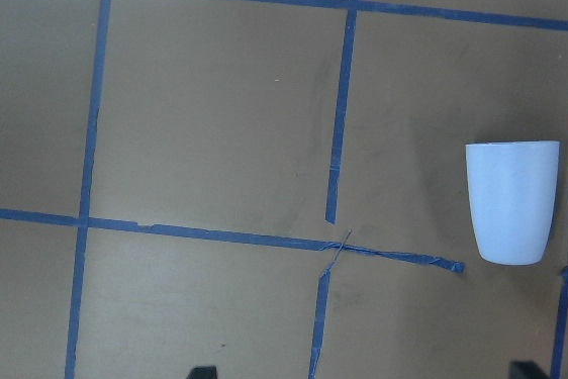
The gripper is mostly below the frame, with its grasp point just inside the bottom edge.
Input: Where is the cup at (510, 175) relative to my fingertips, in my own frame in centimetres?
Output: 14 right, 6 up, 24 forward
